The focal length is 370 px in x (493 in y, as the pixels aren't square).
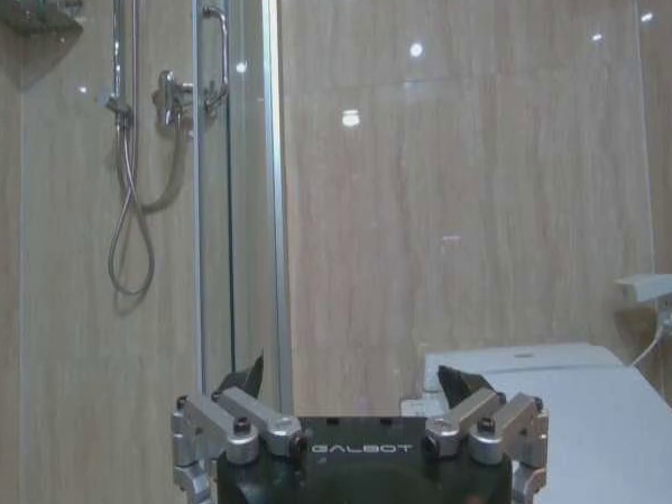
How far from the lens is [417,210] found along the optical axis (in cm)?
106.6

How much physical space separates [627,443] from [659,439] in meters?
0.049

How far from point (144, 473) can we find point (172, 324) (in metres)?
0.312

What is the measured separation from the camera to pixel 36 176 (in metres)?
1.129

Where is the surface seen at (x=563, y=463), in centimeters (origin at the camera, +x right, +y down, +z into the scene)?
(34.7, 24.1, 54.6)

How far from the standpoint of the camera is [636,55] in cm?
103.2

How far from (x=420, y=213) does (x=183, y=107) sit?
0.710 metres

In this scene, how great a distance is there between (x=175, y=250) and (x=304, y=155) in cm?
43.2

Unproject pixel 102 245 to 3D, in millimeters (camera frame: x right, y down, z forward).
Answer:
(-695, -15, 1087)

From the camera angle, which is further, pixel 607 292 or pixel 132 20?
pixel 132 20

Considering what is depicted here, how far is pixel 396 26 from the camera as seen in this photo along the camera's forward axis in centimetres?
111.9

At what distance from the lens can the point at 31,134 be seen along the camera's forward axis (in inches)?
44.99

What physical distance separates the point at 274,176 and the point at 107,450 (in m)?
0.744

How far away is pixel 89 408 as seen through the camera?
103.5 cm

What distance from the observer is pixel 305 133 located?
110.5 cm

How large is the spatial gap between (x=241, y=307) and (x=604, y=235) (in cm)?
96.2

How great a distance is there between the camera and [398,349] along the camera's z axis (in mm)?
1026

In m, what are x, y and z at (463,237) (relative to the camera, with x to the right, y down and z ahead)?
(0.366, -0.031, 1.045)

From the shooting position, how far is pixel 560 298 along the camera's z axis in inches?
38.81
